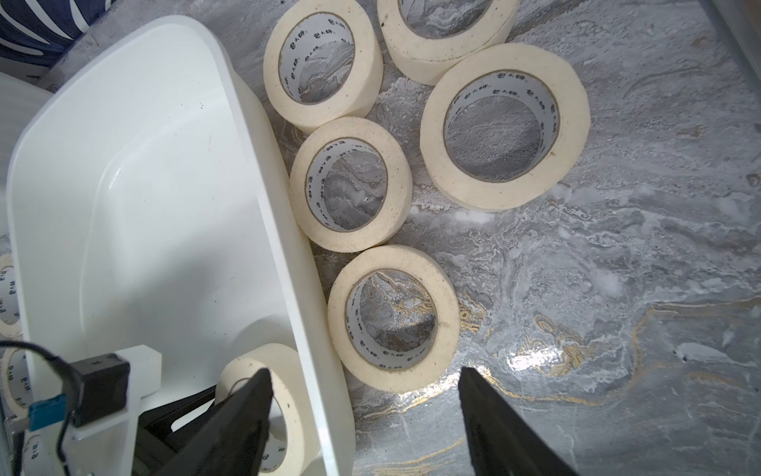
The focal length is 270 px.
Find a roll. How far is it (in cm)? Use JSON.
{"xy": [519, 71], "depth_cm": 20.3}
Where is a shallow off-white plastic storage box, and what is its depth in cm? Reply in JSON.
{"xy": [162, 253], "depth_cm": 34.2}
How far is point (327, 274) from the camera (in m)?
0.285
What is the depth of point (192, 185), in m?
0.333
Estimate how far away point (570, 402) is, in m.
0.220
